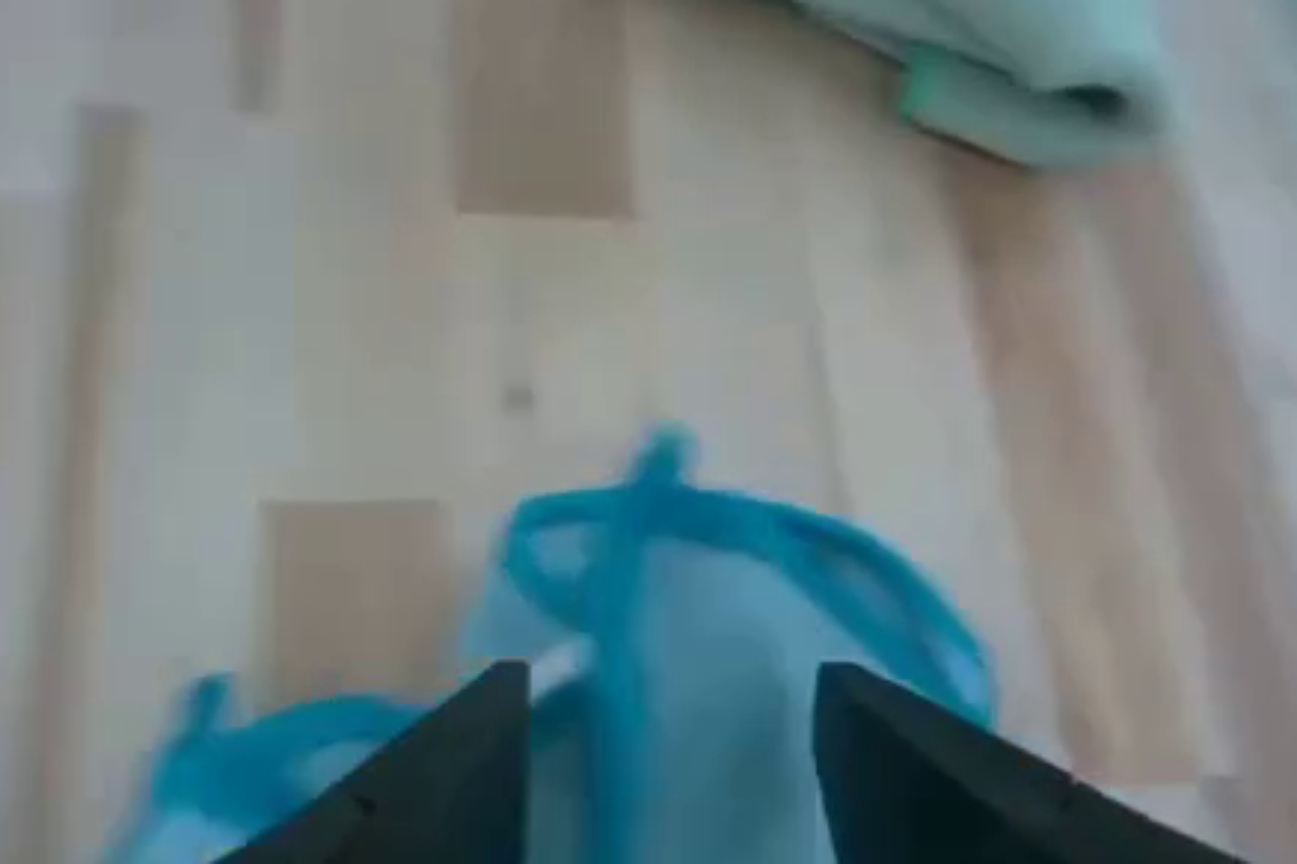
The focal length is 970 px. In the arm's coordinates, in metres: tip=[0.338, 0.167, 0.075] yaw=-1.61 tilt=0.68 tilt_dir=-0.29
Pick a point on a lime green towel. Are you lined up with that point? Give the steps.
Lime green towel: pixel (1037, 63)
Where the gripper would land, going straight down: (542, 755)
Error right in the image: about 0.116 m
Error up in the image: about 0.165 m
Image right, in the arm's axes = (cos(yaw), sin(yaw)) = (cos(-1.61), sin(-1.61)) = (-0.039, -0.999)
Image up, in the arm's axes = (-sin(yaw), cos(yaw)) = (0.999, -0.039)
Move = error right * image right + error up * image up = 0.116 * (-0.039, -0.999) + 0.165 * (0.999, -0.039) = (0.160, -0.122) m
Target = tip + move = (0.338, 0.167) + (0.160, -0.122) = (0.498, 0.045) m
Distance to move = sqrt(0.160^2 + (-0.122)^2) = 0.201 m
Lined up (within 0.02 m)? 0.201 >= 0.02, so no
